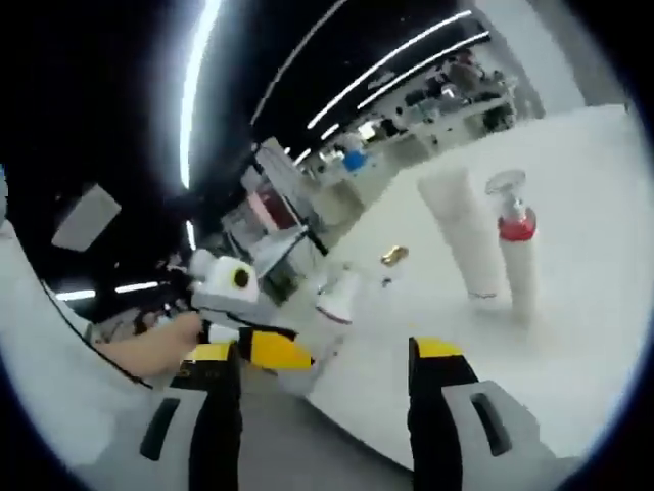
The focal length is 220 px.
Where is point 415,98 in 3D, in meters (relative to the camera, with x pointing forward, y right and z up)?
(3.720, 2.080, 3.340)

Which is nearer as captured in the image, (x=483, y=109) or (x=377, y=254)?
(x=377, y=254)

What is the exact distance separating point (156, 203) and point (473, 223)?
3.899m

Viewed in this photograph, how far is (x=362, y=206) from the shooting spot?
3.508m

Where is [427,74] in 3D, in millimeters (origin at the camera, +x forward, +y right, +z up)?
(3186, 2286, 3777)

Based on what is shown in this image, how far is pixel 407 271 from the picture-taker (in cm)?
42.1

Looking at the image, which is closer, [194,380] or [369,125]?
[194,380]

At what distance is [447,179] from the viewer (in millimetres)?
170

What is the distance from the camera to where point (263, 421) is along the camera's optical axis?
0.289 m

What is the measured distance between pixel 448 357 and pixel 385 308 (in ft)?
1.044

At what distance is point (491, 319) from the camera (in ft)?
0.666

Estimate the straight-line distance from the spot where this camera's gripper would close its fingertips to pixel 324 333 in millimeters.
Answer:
330

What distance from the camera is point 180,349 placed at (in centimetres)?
21.5

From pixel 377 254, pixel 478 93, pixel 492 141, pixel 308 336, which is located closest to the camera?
pixel 308 336

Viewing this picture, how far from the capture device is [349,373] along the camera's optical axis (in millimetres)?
295

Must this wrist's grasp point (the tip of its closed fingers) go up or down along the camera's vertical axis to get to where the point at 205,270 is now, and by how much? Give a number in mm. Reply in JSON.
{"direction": "up", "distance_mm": 27}

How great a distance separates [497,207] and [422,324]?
20.7 centimetres

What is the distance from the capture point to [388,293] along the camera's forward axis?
406 mm

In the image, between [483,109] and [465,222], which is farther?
[483,109]

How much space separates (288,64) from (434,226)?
3.260 m

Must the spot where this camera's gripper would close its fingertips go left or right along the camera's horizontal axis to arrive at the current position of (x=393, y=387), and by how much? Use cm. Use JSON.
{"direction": "right", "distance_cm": 8.0}

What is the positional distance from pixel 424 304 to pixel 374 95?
520.9cm

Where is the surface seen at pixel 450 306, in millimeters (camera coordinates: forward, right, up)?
(275, 189, -89)

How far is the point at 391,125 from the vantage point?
440.9 centimetres

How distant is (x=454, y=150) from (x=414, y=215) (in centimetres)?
63.3

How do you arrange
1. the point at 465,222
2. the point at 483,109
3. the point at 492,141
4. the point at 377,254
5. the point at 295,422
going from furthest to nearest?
the point at 483,109
the point at 492,141
the point at 377,254
the point at 295,422
the point at 465,222

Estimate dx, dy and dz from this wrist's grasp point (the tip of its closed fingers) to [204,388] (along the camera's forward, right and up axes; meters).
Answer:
(-0.066, -0.057, 0.000)
